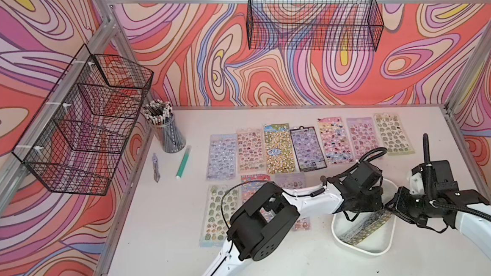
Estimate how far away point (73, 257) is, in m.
0.799
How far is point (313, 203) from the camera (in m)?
0.638
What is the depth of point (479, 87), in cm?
109.6
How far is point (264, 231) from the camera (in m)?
0.569
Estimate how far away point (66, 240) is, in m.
0.780
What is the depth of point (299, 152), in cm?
109.0
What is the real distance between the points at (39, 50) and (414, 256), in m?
1.063
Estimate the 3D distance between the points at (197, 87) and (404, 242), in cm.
89.5
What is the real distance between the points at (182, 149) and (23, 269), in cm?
53.2
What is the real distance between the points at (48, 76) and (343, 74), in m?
0.884
